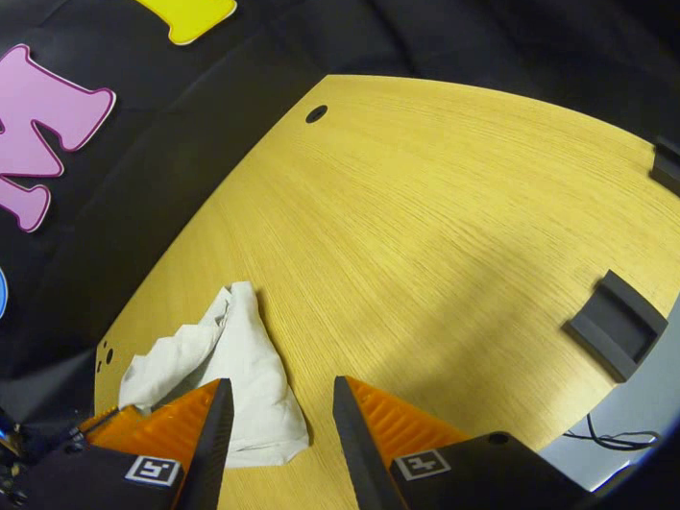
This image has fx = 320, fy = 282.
The spot at column 204, row 449 is at a depth of 7.5 centimeters.
The spot at column 419, row 248 is at a depth of 28.6 centimeters.
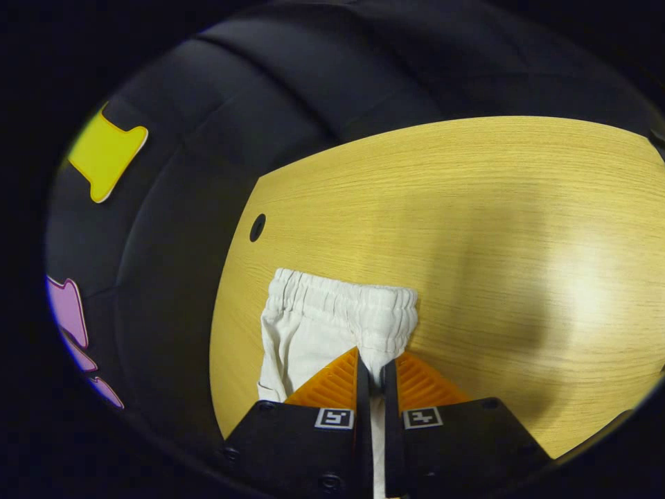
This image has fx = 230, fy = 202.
The spot at column 231, row 188 is at a depth of 47.6 centimeters.
The spot at column 543, row 352 is at a depth of 6.6 centimeters.
